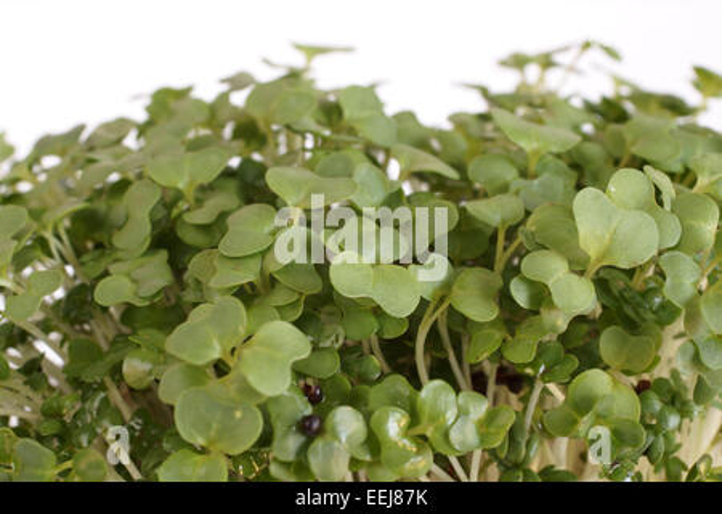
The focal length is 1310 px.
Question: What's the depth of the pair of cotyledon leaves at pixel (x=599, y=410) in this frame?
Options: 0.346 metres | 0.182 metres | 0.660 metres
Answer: 0.182 metres

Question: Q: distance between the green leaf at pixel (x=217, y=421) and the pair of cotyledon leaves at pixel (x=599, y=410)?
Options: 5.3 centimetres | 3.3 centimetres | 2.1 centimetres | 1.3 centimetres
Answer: 5.3 centimetres

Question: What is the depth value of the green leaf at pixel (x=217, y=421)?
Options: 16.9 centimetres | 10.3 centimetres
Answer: 16.9 centimetres

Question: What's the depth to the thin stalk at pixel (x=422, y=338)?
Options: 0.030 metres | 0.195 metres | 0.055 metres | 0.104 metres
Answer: 0.195 metres

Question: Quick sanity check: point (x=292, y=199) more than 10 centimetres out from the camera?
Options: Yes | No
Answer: Yes

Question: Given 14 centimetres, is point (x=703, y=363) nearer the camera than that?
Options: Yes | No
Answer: No

